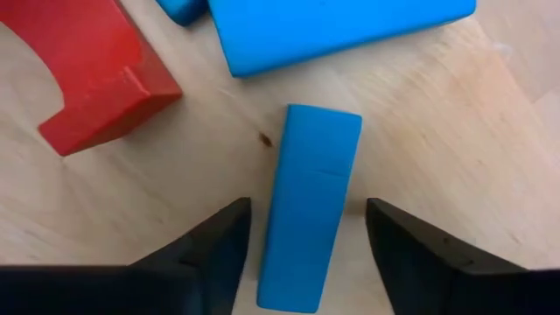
In a swap of the bigger blue block located at (337,26) and the red arch located at (92,74), is the red arch located at (92,74)'s trip across the image toward the left or right? Answer in JSON.
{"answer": "right"}
Sweeping across the image from its left edge, which of the red arch located at (92,74) or the small blue bar located at (311,206) would the gripper draw level with first? Answer in JSON.
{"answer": "the red arch"}
